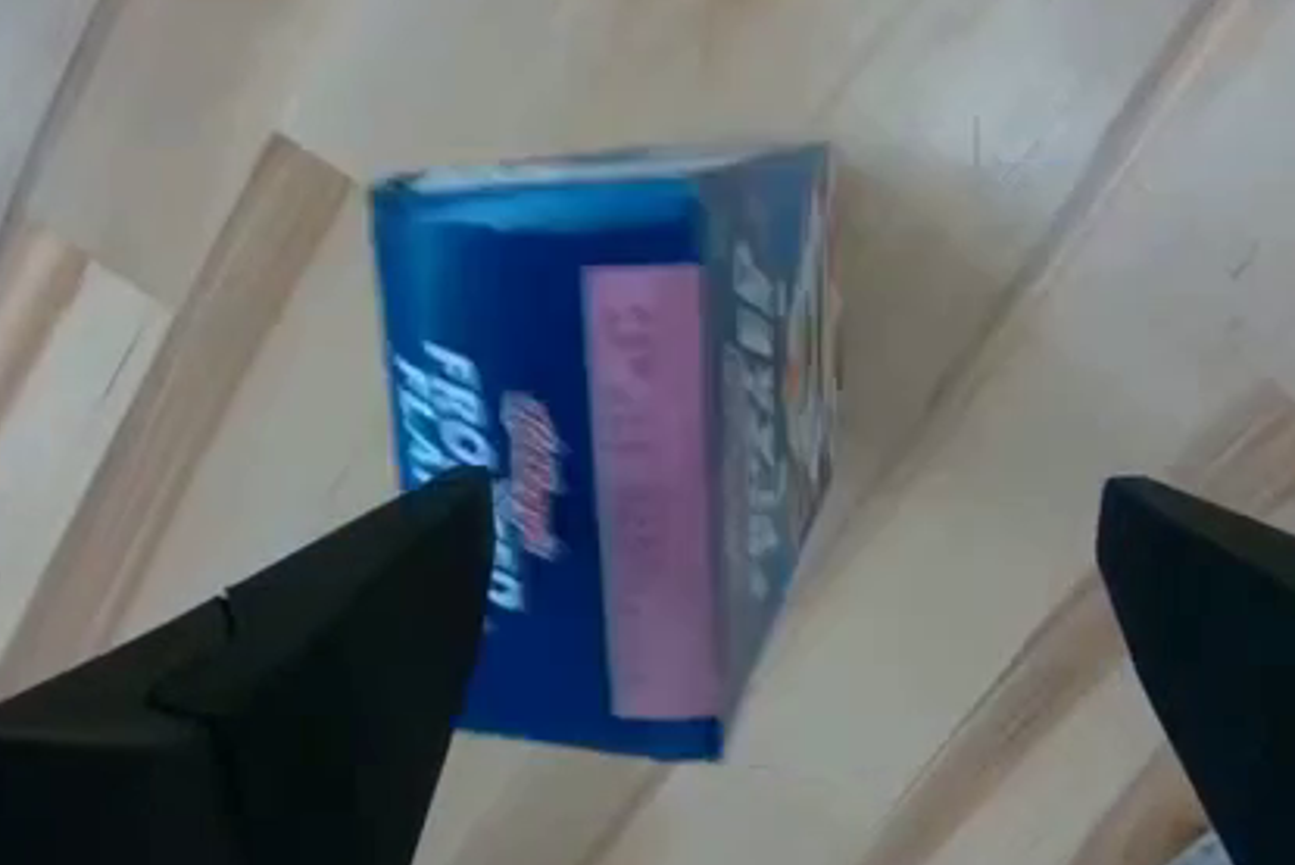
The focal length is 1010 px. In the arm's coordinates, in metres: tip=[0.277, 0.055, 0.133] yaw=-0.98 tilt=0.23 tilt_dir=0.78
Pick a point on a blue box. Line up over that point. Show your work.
Blue box: pixel (610, 444)
Spot straight below the gripper: (777, 351)
Error right in the image ≈ -0.022 m
Error up in the image ≈ 0.006 m (measured parallel to the ground, though from here the point appears below the landing spot)
Image right, in the arm's axes = (cos(yaw), sin(yaw)) = (cos(-0.98), sin(-0.98)) = (0.557, -0.830)
Image up, in the arm's axes = (-sin(yaw), cos(yaw)) = (0.830, 0.557)
Move = error right · image right + error up · image up = -0.022 · (0.557, -0.830) + 0.006 · (0.830, 0.557) = (-0.007, 0.022) m
New position = tip + move = (0.277, 0.055) + (-0.007, 0.022) = (0.270, 0.077) m
Length of the move = √((-0.007)² + 0.022²) = 0.023 m
Lined up before the move (within 0.02 m)? 0.023 ≥ 0.02, so no
